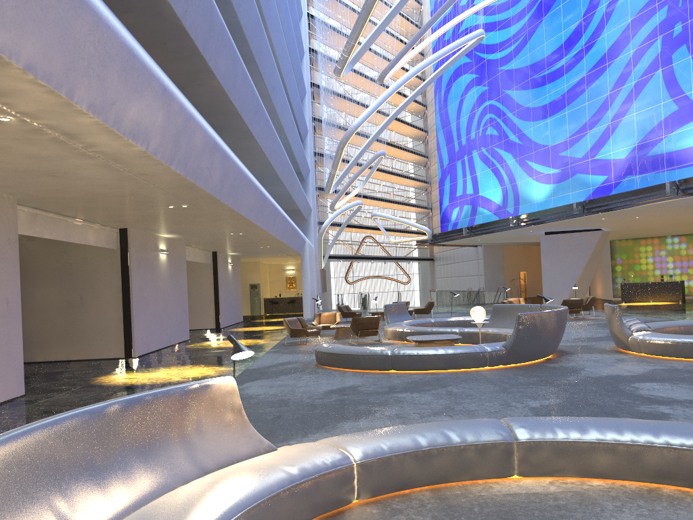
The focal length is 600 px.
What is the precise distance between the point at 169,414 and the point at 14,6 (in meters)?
3.14

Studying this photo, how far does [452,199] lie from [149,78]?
34.4 m

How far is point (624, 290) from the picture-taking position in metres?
32.9

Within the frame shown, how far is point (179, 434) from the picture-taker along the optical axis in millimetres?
4121

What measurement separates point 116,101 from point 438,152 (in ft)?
121

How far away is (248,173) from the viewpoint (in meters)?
13.6

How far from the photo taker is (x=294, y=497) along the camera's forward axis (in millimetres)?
3954

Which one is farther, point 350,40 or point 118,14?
point 350,40

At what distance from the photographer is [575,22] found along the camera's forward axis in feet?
90.4

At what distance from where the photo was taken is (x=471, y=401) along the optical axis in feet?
26.5

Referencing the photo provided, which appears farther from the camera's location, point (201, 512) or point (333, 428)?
point (333, 428)

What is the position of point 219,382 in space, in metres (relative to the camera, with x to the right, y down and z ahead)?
(-0.95, 0.76, 4.48)

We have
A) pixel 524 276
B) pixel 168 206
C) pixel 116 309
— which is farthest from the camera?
pixel 524 276

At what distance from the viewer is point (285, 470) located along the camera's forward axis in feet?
13.4

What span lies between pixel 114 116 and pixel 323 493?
4581 mm

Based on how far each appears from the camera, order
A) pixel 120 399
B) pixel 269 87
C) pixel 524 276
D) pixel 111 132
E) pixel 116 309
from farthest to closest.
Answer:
pixel 524 276 > pixel 269 87 > pixel 116 309 > pixel 111 132 > pixel 120 399

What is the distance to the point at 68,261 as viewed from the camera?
15.9 meters

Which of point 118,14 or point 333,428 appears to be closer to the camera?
point 333,428

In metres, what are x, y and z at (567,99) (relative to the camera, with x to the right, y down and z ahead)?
(10.43, -8.52, 28.30)

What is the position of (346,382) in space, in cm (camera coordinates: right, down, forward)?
(1, 173, 1012)

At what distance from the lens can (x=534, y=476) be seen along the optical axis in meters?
4.78

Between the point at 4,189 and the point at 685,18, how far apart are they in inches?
909

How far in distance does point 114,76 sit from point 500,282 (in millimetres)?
42567
